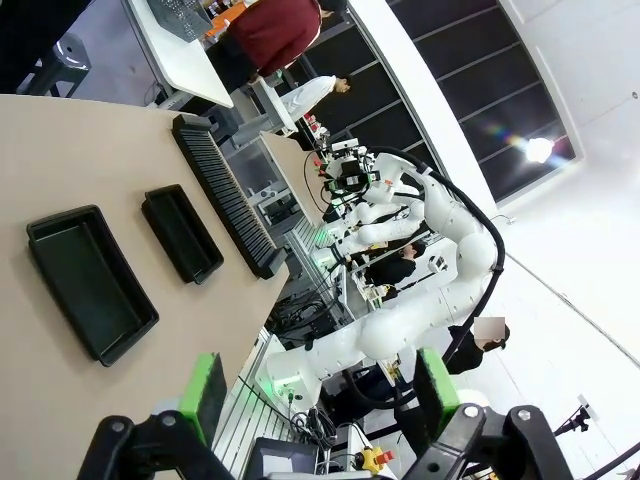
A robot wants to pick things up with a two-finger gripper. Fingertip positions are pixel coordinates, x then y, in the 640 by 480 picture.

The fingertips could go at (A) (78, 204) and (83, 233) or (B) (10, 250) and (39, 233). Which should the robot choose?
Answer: A

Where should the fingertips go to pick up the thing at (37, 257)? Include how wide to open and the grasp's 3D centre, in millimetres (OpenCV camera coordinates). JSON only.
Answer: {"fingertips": [[47, 317], [75, 297]], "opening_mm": 55, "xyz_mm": [-301, 72, 342]}

